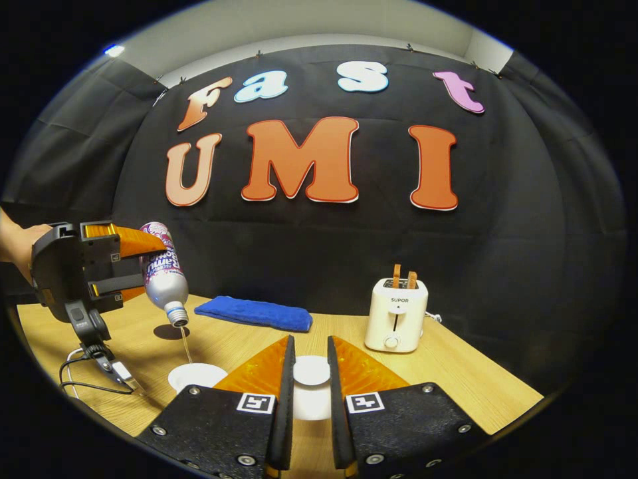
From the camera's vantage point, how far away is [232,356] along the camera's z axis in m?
0.360

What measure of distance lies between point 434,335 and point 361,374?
1.628 feet

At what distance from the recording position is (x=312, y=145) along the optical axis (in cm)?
60.6

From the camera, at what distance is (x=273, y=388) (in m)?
0.078

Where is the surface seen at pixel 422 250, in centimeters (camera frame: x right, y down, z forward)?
(30.1, 3.4, 56.4)

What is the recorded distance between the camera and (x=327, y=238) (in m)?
0.627

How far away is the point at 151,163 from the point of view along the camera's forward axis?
746 millimetres

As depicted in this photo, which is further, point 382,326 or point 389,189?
point 389,189

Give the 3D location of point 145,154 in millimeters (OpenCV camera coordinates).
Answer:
(-929, -535, 760)

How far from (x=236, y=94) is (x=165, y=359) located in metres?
1.067

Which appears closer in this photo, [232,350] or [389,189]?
[232,350]

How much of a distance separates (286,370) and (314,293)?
565 millimetres

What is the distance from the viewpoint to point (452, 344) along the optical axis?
1.240ft

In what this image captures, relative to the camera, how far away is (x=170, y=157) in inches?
28.31

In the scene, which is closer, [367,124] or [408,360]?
[408,360]

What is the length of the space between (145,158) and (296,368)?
126.0cm

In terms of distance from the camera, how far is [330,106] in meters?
0.587

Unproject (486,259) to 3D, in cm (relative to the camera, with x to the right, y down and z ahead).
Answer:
(51.8, 6.3, 49.8)

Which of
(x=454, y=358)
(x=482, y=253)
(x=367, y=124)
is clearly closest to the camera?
(x=454, y=358)

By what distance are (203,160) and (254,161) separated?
9.42 inches

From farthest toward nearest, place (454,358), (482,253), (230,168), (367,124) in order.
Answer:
(230,168), (367,124), (482,253), (454,358)

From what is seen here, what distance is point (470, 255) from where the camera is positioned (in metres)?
0.517

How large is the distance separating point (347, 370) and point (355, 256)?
0.527 metres
